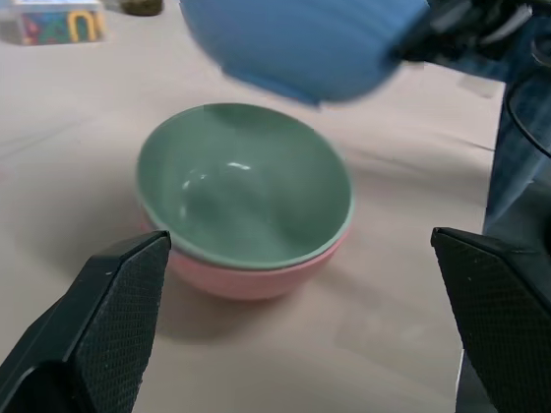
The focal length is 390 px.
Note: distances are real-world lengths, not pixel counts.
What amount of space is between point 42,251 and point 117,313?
23.0 centimetres

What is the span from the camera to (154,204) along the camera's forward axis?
24.4cm

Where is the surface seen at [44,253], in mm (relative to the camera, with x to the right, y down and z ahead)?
(-155, 32, 257)

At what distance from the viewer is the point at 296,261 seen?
197 mm

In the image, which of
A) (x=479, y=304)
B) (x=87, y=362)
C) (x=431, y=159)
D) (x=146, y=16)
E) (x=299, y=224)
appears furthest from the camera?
(x=146, y=16)

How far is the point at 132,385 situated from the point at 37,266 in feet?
0.706

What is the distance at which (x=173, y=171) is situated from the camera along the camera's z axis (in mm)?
268

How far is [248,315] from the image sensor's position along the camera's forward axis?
0.783 feet

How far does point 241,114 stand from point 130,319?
22.5cm

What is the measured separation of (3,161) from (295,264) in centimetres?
28.8

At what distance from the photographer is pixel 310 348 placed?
8.94 inches

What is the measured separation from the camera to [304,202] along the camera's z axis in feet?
0.912

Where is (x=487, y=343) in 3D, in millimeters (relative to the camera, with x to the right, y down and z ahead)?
(42, 28, 78)

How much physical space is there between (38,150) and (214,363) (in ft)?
0.870

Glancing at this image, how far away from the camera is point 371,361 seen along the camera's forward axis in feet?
0.740

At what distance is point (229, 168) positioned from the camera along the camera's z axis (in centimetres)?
29.6

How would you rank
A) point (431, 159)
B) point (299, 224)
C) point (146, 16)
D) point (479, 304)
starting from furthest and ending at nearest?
1. point (146, 16)
2. point (431, 159)
3. point (299, 224)
4. point (479, 304)

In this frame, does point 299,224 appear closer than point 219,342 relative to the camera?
No

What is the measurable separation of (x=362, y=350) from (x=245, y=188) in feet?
0.467

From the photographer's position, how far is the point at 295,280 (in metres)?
0.214

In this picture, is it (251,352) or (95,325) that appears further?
(251,352)

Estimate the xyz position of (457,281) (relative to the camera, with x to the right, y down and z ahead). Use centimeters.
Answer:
(4.2, 1.8, 9.1)

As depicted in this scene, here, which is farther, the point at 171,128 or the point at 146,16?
the point at 146,16
